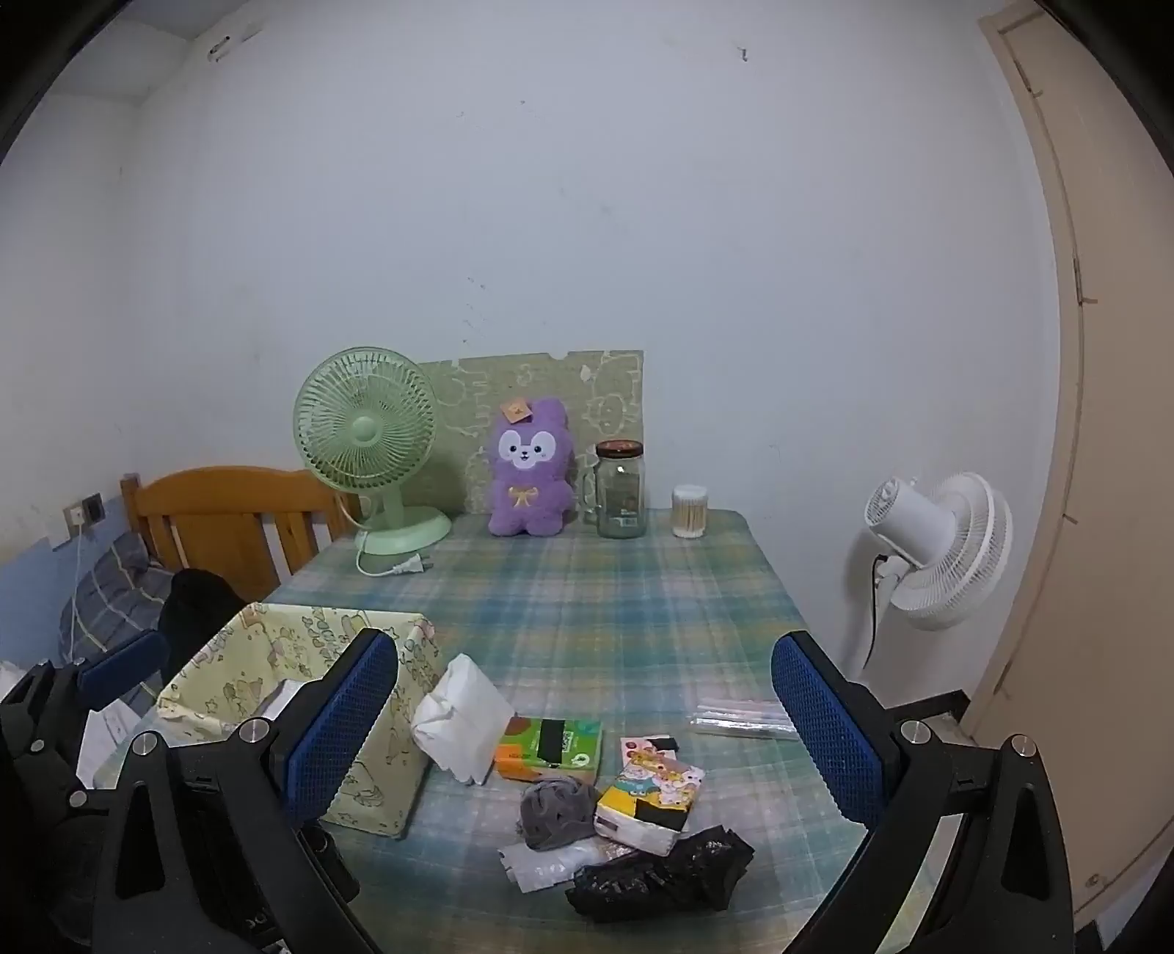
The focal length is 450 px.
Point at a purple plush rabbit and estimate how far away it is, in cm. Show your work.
Pixel: (532, 494)
Opposite edges: (492, 467), (568, 466)
Size in the image = √((568 − 492)² + (467 − 466)²) = 76 px
Actual size ≈ 12.0 cm
Distance = focal length × actual size ÷ size in the image = 450 × 12.0 ÷ 76 = 71.1 cm
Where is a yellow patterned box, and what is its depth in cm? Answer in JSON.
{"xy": [266, 643], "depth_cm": 34.0}
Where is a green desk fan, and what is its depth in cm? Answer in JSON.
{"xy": [365, 409], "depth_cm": 56.2}
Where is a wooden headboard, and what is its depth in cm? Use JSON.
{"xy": [221, 494], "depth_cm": 82.2}
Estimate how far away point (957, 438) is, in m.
0.706
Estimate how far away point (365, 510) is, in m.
0.836
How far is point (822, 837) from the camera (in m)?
0.209
